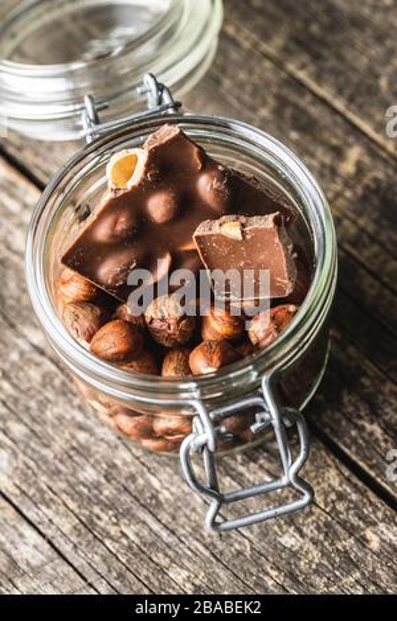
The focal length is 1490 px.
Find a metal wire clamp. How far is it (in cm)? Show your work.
Location: (209, 445)
Edges: (208, 527), (277, 404)
Span in the image = √((277 − 208)² + (527 − 404)²) = 141 px
Actual span ≈ 4.5 cm
Distance = focal length × actual span ÷ span in the image = 1490 × 4.5 ÷ 141 = 47.6 cm
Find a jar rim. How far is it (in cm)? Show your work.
Location: (222, 375)
Edges: (40, 317), (334, 233)
Span in the image = √((334 − 40)² + (317 − 233)²) = 306 px
Actual span ≈ 9.9 cm
Distance = focal length × actual span ÷ span in the image = 1490 × 9.9 ÷ 306 = 48.2 cm
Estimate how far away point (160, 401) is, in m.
0.48
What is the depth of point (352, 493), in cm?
53.6
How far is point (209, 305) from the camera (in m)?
0.50
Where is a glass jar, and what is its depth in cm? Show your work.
Location: (225, 389)
Edges: (138, 119), (261, 519)
Span in the image = √((261 − 138)² + (519 − 119)²) = 418 px
Actual span ≈ 14.0 cm
Distance = focal length × actual span ÷ span in the image = 1490 × 14.0 ÷ 418 = 49.9 cm
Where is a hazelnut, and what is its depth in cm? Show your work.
Location: (118, 341)
Edges: (90, 346), (142, 338)
Span in the image = √((142 − 90)² + (346 − 338)²) = 53 px
Actual span ≈ 1.7 cm
Distance = focal length × actual span ÷ span in the image = 1490 × 1.7 ÷ 53 = 47.8 cm
